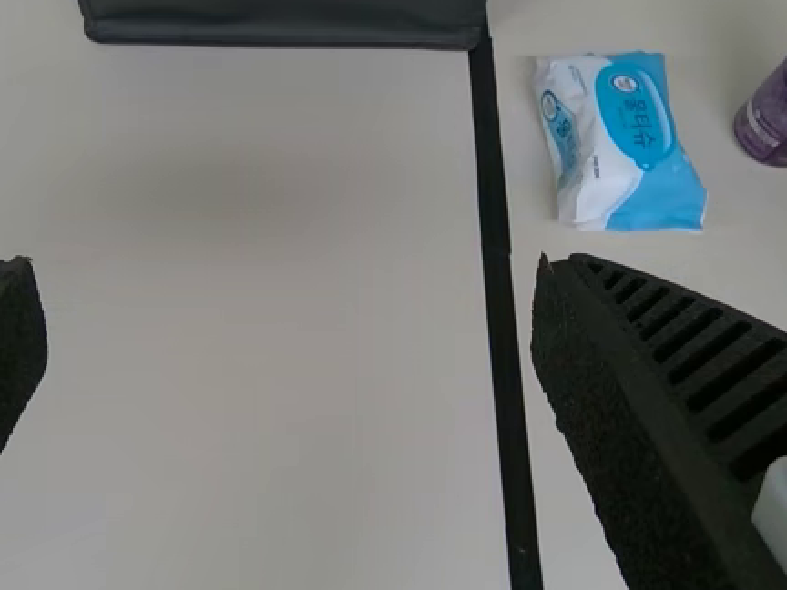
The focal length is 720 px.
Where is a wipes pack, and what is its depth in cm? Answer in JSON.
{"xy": [627, 177], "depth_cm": 43.7}
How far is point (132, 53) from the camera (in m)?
0.536
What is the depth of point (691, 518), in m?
0.066
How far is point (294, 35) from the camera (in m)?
0.532
